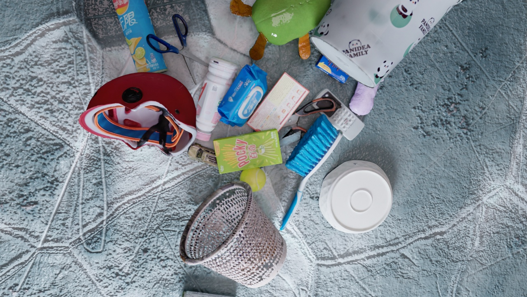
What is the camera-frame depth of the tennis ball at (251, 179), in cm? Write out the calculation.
Edges: (239, 179), (266, 179)
True span across the line of sight: about 6.6 cm
Apparent span = 266 - 239 = 27 px
Focal length: about 380 px
Depth = focal length * true span / apparent span = 380 * 6.6 / 27 = 92.9 cm
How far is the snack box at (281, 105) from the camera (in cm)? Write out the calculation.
Edges: (295, 79), (255, 131)
True span across the line of sight: about 15.8 cm
Apparent span = sqrt((295 - 255)^2 + (131 - 79)^2) = 66 px
Depth = focal length * true span / apparent span = 380 * 15.8 / 66 = 91.0 cm
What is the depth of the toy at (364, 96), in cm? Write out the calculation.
Edges: (379, 82), (353, 112)
True span across the line of sight: about 10.2 cm
Apparent span = sqrt((379 - 353)^2 + (112 - 82)^2) = 40 px
Depth = focal length * true span / apparent span = 380 * 10.2 / 40 = 96.9 cm
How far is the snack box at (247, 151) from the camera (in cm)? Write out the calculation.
Edges: (216, 157), (280, 145)
True span across the line of sight: about 15.7 cm
Apparent span = sqrt((280 - 216)^2 + (157 - 145)^2) = 65 px
Depth = focal length * true span / apparent span = 380 * 15.7 / 65 = 91.8 cm
